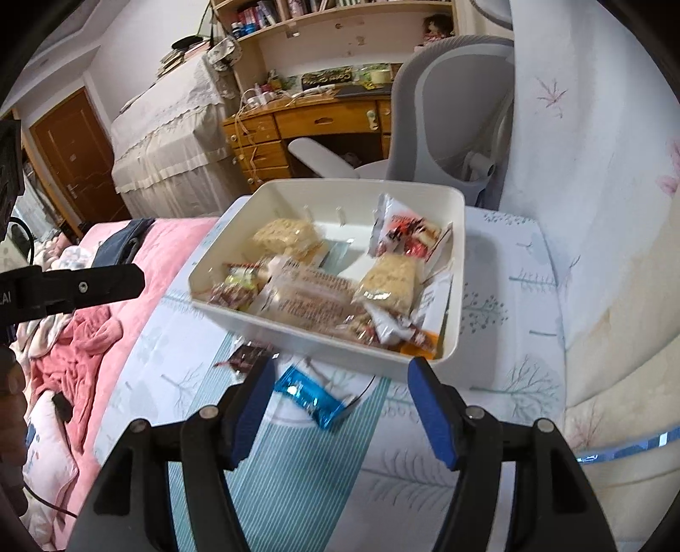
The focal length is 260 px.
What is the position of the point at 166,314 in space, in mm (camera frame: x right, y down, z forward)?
(-316, 41, 392)

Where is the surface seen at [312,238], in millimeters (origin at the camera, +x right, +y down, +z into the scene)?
(-40, -73, 350)

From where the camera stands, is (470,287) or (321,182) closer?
(470,287)

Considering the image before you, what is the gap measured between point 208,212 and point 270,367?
175.8 centimetres

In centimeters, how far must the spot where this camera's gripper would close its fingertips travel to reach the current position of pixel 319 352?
12.6

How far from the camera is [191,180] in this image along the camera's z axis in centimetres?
134.3

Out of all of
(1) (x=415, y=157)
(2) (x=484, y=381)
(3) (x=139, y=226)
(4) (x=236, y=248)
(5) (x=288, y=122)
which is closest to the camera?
(2) (x=484, y=381)

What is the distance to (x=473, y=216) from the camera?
1.304 feet

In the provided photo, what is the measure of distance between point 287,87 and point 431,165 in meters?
1.431

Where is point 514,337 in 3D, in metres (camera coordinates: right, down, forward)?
(0.211, 0.056, 0.264)

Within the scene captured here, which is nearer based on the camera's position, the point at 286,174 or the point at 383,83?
the point at 383,83

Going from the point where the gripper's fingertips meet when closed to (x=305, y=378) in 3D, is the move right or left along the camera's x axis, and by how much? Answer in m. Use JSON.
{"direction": "left", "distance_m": 0.040}

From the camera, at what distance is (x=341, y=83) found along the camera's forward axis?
3.304 ft

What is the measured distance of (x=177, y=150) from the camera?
3.829ft

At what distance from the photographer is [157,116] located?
1105 mm

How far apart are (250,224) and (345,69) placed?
1294 mm

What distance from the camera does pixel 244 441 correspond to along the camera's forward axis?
0.076 m

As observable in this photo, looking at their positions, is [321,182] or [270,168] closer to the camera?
[321,182]

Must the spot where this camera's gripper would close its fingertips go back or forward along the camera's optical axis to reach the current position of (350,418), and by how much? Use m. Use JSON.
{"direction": "forward", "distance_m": 0.122}

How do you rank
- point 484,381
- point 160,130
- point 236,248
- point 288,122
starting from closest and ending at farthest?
point 484,381 < point 236,248 < point 288,122 < point 160,130

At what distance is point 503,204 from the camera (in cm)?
42.2

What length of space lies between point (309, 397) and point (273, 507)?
0.137 metres

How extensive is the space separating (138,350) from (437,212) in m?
0.549

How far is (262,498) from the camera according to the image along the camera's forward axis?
20.5cm

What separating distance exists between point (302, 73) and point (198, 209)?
1147 millimetres

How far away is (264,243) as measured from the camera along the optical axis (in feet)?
1.169

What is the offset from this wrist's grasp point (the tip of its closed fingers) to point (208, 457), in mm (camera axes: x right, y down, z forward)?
(-40, 12, -72)
